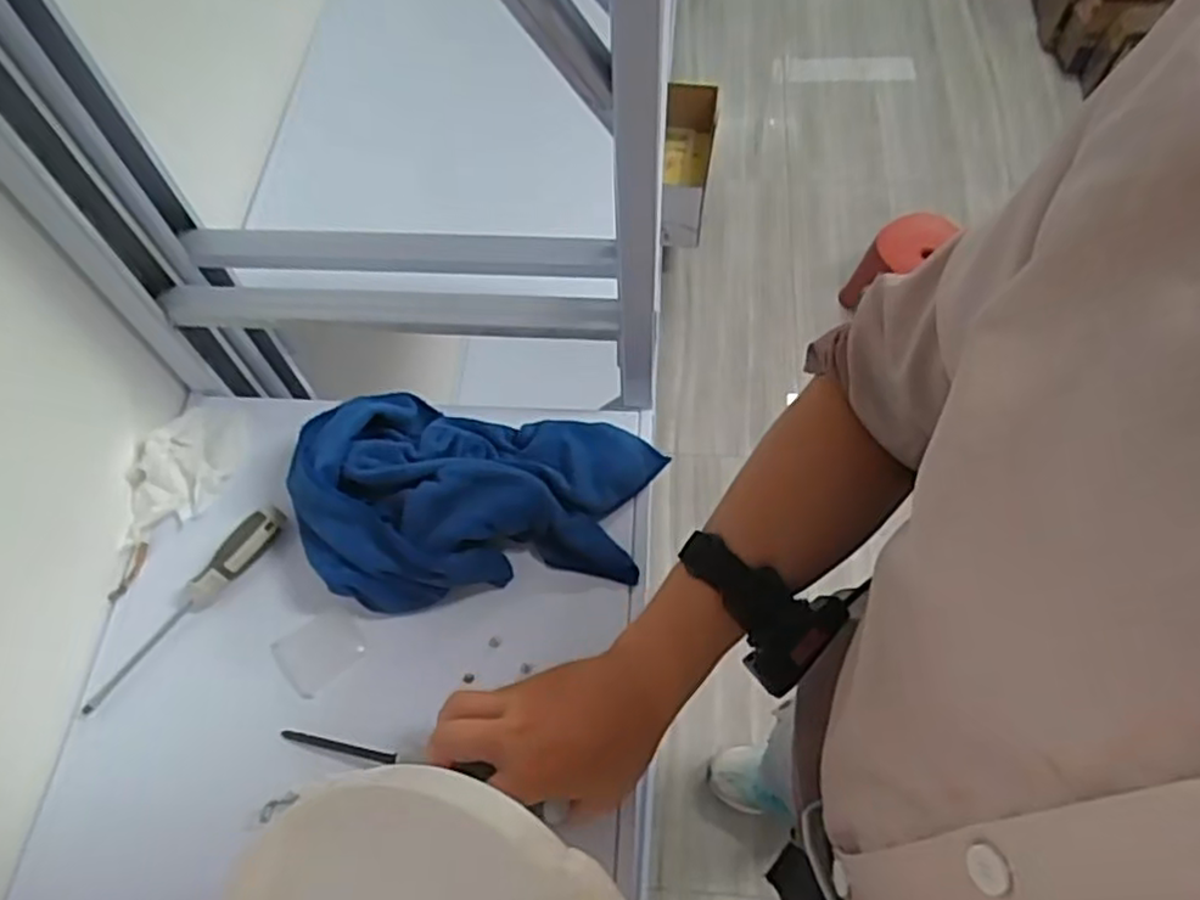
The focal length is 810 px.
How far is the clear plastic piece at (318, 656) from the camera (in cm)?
59.2
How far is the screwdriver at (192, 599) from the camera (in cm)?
59.5
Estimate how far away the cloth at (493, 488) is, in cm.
60.4
